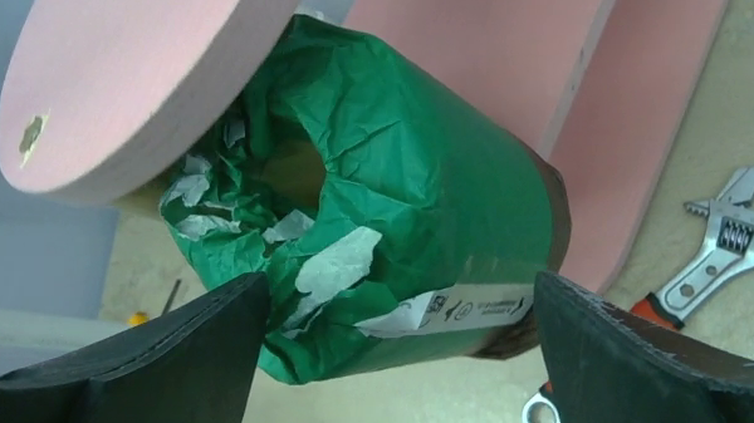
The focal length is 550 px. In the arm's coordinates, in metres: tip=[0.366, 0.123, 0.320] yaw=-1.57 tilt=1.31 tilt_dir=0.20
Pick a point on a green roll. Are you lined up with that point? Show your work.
Green roll: at (353, 188)
Spot straight below the gripper: (396, 276)
Gap right in the image ≈ -0.003 m
Gap up in the image ≈ 0.021 m
Image right, in the arm's axes = (cos(yaw), sin(yaw)) = (cos(-1.57), sin(-1.57)) = (0.001, -1.000)
Image up, in the arm's axes = (-sin(yaw), cos(yaw)) = (1.000, 0.001)
Move = gap right × image right + gap up × image up = -0.003 × (0.001, -1.000) + 0.021 × (1.000, 0.001) = (0.021, 0.003) m
New position = tip + move = (0.366, 0.123) + (0.021, 0.003) = (0.387, 0.126) m
Distance to move = √(0.021² + 0.003²) = 0.021 m
Lined up (within 0.02 m)? 0.021 ≥ 0.02, so no
